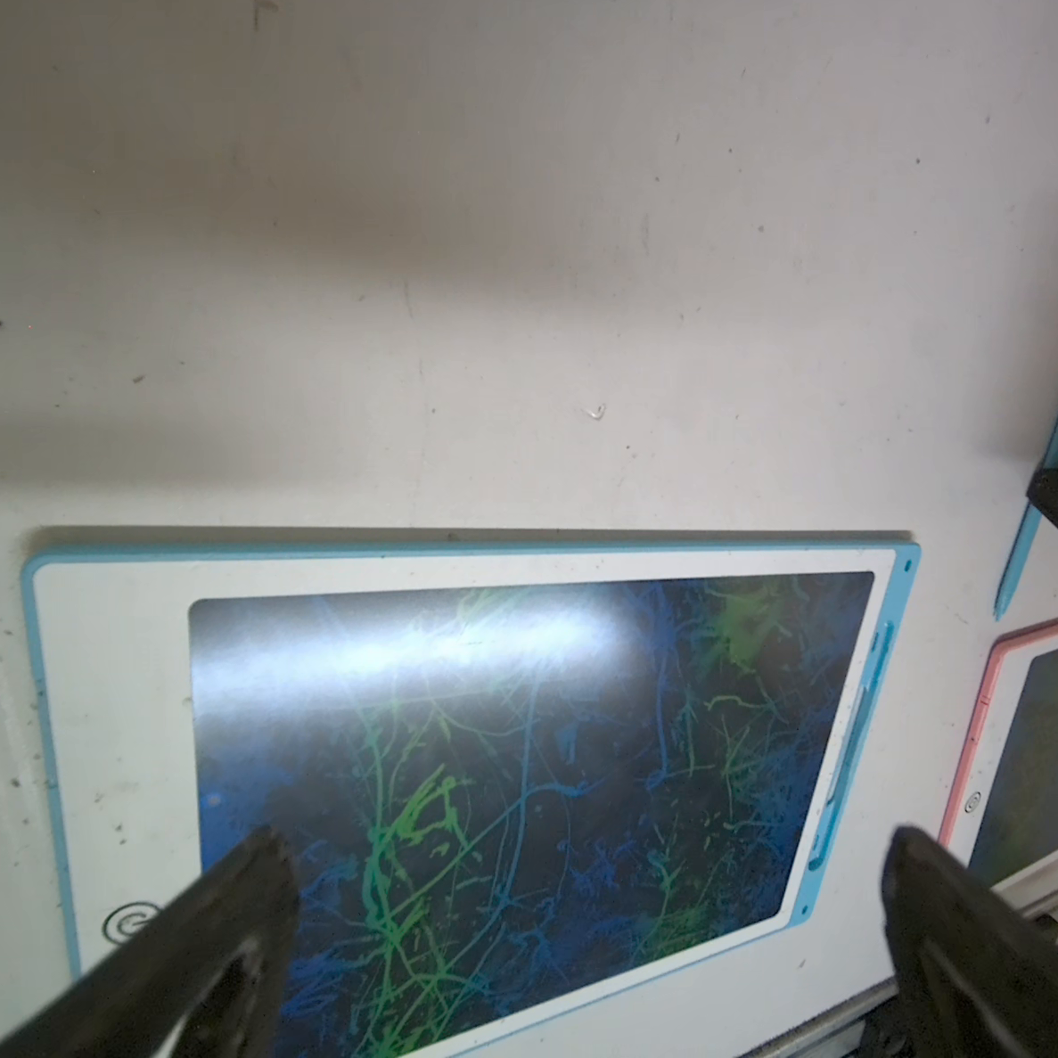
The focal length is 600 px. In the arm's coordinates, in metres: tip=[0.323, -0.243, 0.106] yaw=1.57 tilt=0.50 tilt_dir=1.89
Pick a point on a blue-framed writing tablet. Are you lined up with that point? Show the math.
Blue-framed writing tablet: pixel (127, 730)
Where the gripper would land: (444, 617)
Error right in the image ~ -0.078 m
Error up in the image ~ -0.012 m
Image right, in the arm's axes = (cos(yaw), sin(yaw)) = (cos(1.57), sin(1.57)) = (0.001, 1.000)
Image up, in the arm's axes = (-sin(yaw), cos(yaw)) = (-1.000, 0.001)
Move = error right * image right + error up * image up = -0.078 * (0.001, 1.000) + (-0.012) * (-1.000, 0.001) = (0.012, -0.078) m
Goal = tip + move = (0.323, -0.243) + (0.012, -0.078) = (0.335, -0.321) m
Distance to move = sqrt(0.012**2 + (-0.078)**2) = 0.079 m
Lined up (within 0.02 m)? 0.079 >= 0.02, so no
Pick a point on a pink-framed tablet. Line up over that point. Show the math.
Pink-framed tablet: pixel (995, 720)
Where the gripper would land: (444, 617)
Error right in the image ~ 0.289 m
Error up in the image ~ -0.121 m
Image right, in the arm's axes = (cos(yaw), sin(yaw)) = (cos(1.57), sin(1.57)) = (0.001, 1.000)
Image up, in the arm's axes = (-sin(yaw), cos(yaw)) = (-1.000, 0.001)
Move = error right * image right + error up * image up = 0.289 * (0.001, 1.000) + (-0.121) * (-1.000, 0.001) = (0.121, 0.289) m
Goal = tip + move = (0.323, -0.243) + (0.121, 0.289) = (0.444, 0.046) m
Distance to move = sqrt(0.121**2 + 0.289**2) = 0.313 m
Lined up to begin with (within 0.02 m)? 0.313 >= 0.02, so no
